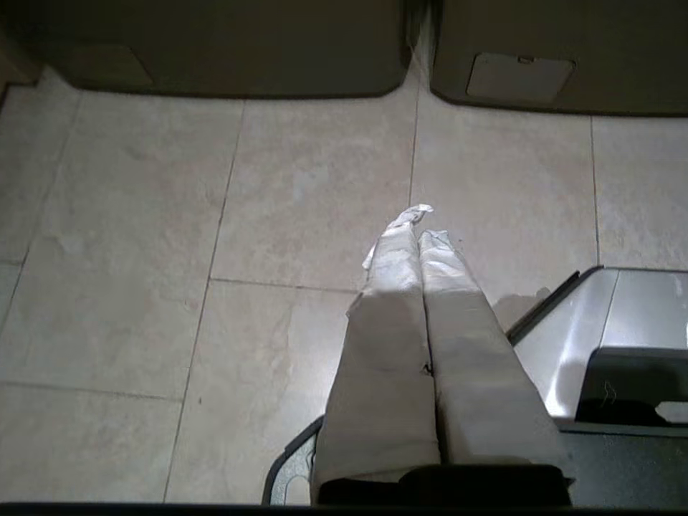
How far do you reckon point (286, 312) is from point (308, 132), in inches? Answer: Roughly 14 in
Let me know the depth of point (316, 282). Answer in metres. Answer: Roughly 0.84 m
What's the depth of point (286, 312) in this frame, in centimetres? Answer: Roughly 83 cm
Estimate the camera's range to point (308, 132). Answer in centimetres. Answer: Roughly 94 cm
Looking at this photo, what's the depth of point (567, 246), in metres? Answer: Roughly 0.82 m
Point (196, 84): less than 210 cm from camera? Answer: Yes
